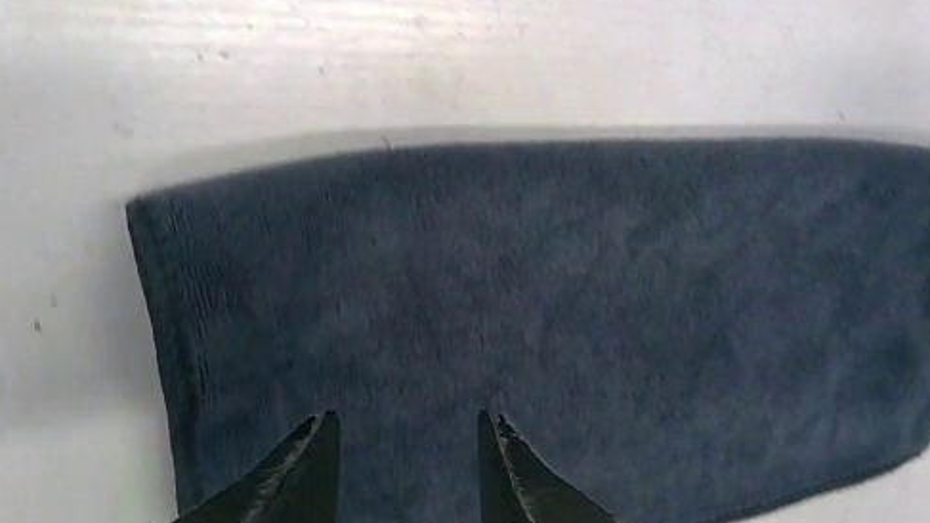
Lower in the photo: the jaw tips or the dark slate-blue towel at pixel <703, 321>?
In the photo, the jaw tips appear lower than the dark slate-blue towel at pixel <703, 321>.
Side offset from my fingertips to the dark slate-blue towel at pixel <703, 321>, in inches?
About 3.7 in right.
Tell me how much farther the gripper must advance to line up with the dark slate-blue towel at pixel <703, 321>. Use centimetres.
Something like 8.2 cm.
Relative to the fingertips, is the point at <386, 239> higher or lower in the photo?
In the photo, the point at <386, 239> appears higher than the fingertips.
